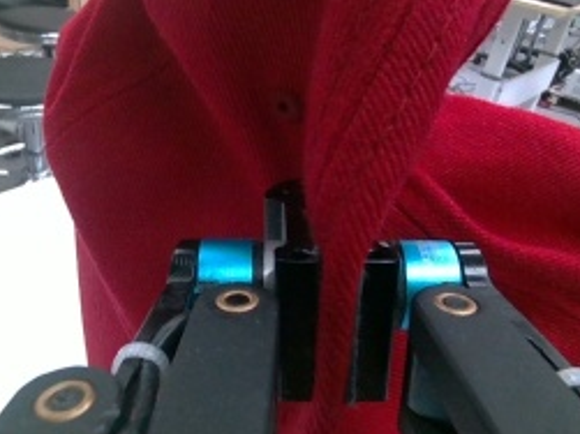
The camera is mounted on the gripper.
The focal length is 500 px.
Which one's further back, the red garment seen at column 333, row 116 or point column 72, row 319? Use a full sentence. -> Given the red garment seen at column 333, row 116 and point column 72, row 319, the farther one from the lens is point column 72, row 319.
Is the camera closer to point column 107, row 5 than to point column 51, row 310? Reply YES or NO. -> YES
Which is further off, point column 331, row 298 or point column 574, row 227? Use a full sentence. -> In this photo, of point column 331, row 298 and point column 574, row 227, the more distant one is point column 574, row 227.
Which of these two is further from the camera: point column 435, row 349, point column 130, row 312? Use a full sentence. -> Of point column 435, row 349 and point column 130, row 312, the one sitting further away is point column 130, row 312.
